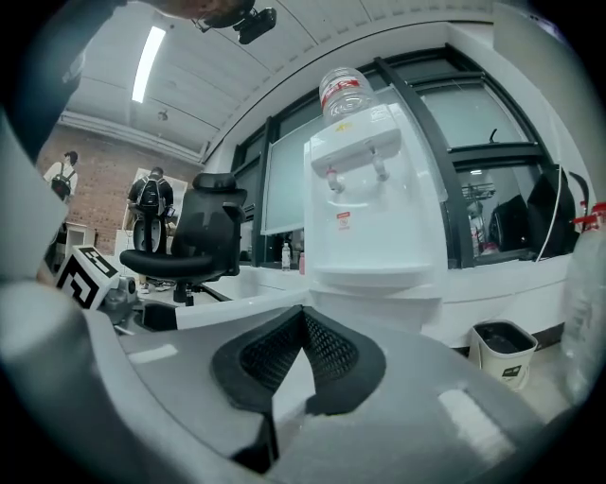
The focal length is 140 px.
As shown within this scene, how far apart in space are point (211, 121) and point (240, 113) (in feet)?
2.236

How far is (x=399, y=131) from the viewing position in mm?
230

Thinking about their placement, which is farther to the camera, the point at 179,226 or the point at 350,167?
the point at 179,226

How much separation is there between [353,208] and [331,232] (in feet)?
0.248

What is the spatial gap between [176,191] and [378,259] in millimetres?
3238

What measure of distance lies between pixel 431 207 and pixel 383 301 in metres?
0.188

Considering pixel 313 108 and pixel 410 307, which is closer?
pixel 410 307

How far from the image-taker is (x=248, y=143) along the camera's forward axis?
2193mm

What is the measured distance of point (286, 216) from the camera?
137.7 cm

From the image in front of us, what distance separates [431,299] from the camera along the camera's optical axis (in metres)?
0.189

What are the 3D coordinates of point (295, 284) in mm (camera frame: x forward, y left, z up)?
(769, 37, -250)

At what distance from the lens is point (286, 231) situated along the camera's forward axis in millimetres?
1347

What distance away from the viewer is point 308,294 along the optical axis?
33.4cm

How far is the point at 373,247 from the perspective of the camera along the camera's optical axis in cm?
27.5

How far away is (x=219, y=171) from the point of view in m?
2.012

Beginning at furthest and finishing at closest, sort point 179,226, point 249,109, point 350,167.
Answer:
point 249,109 > point 179,226 > point 350,167

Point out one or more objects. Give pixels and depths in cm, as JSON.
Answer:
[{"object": "dispenser", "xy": [375, 199], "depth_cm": 28.4}]

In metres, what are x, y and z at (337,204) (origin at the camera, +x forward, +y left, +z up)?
(0.341, -0.086, 0.084)
